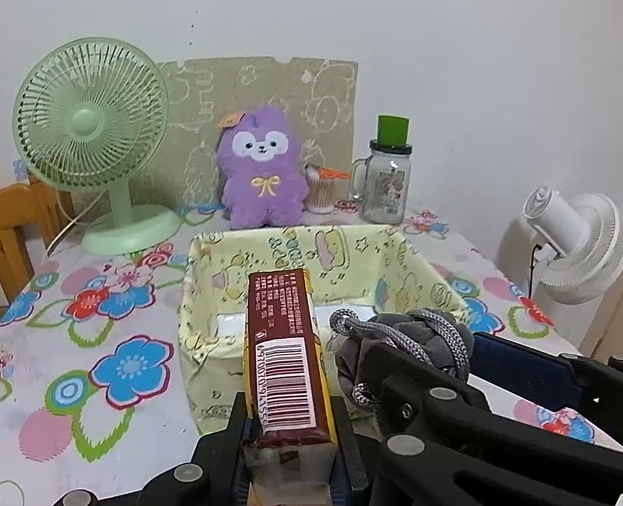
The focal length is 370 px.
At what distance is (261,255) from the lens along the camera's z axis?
13.30 inches

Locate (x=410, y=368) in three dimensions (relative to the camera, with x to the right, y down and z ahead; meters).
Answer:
(0.030, 0.033, 0.102)

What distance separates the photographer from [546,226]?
2.251 feet

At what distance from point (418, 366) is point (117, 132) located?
1.459 feet

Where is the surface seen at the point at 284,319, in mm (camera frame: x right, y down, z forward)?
(-8, 20, 110)

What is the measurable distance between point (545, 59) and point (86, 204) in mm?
1083

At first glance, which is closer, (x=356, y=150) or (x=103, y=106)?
(x=103, y=106)

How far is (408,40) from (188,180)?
510 millimetres

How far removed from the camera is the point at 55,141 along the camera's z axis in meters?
0.368

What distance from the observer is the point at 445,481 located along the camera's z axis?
0.047 metres

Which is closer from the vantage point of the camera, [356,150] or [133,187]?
[133,187]

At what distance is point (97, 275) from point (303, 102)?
1.507ft

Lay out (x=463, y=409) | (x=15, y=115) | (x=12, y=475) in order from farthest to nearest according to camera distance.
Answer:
(x=15, y=115) > (x=12, y=475) > (x=463, y=409)

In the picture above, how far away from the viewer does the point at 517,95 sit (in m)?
0.709

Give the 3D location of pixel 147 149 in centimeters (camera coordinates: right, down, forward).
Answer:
(-21.4, -14.6, 44.4)

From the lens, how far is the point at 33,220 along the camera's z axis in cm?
56.7

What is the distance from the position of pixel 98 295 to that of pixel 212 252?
0.636 feet

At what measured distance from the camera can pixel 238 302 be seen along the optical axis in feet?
1.152

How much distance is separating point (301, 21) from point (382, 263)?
1.604ft

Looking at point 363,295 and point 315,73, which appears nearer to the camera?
point 363,295

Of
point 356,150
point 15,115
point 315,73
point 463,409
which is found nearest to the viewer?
point 463,409

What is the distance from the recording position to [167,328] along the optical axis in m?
0.352

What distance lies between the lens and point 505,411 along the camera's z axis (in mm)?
270
